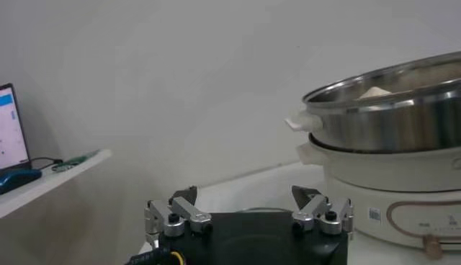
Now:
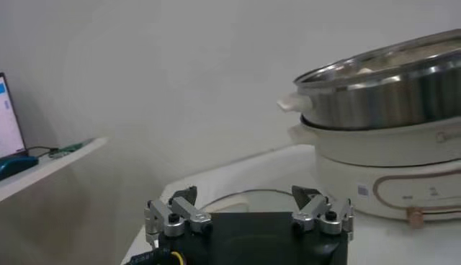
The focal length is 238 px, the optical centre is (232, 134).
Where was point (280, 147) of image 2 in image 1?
[285, 162]
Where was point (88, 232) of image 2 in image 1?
[88, 245]
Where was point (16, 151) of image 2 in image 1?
[20, 162]
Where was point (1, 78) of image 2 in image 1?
[9, 89]
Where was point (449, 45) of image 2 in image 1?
out of view
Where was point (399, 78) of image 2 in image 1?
[413, 103]
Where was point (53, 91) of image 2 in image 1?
[59, 102]
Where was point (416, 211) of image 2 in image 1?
[434, 240]
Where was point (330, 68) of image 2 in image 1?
[339, 85]
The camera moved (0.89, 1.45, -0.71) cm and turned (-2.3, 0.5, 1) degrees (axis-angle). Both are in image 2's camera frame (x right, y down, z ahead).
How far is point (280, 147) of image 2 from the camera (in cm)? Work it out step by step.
In image 1: (285, 162)
Lens distortion: small
Corrected for the turn = (285, 162) rotated by (2.3, -0.5, -1) degrees = (283, 151)
Shift in y = 151 - 147 = 4 px, too small to triangulate
Estimated depth ≈ 74.1 cm
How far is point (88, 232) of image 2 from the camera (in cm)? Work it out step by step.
In image 1: (88, 245)
Lens distortion: small
Corrected for the turn = (88, 245) rotated by (2.3, -0.5, -1) degrees = (90, 237)
Shift in y = 237 - 232 = 5 px, too small to triangulate
Estimated depth ≈ 83.0 cm
